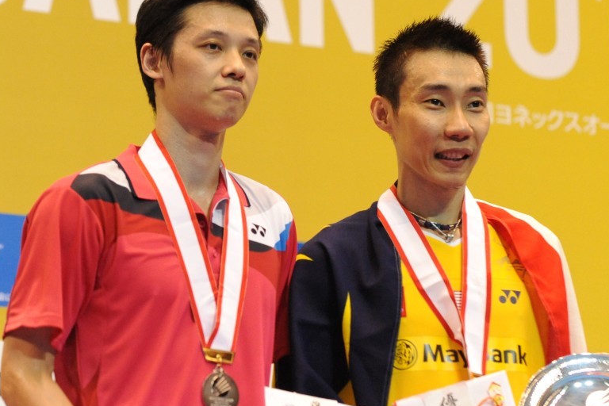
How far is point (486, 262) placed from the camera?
584 centimetres

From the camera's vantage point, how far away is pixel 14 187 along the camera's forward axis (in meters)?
7.32

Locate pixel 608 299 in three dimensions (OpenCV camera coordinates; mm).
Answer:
(978, 310, 8613)

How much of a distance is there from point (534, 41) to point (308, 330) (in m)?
3.44

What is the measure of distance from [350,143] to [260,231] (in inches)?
103

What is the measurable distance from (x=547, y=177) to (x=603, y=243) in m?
0.28

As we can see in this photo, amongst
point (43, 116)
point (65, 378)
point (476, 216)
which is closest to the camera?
point (65, 378)

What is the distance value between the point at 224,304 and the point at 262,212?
575 millimetres

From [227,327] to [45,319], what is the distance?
17.3 inches

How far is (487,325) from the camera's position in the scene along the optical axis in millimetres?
5635

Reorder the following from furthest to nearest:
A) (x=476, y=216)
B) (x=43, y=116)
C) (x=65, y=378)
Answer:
(x=43, y=116), (x=476, y=216), (x=65, y=378)

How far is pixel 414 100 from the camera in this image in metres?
6.03

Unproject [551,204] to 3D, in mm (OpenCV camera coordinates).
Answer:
(800, 6, 8672)

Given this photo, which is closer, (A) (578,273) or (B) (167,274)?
(B) (167,274)

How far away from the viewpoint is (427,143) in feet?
19.4

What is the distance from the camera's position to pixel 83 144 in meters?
7.52

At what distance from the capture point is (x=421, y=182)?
604 centimetres

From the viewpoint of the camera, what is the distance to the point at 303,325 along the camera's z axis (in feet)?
18.3

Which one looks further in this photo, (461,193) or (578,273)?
(578,273)

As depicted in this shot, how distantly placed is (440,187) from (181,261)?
1032 mm

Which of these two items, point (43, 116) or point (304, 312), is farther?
point (43, 116)

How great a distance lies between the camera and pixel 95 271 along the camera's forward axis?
5.03 meters

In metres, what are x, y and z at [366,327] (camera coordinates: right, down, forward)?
(0.13, 0.26, 5.60)
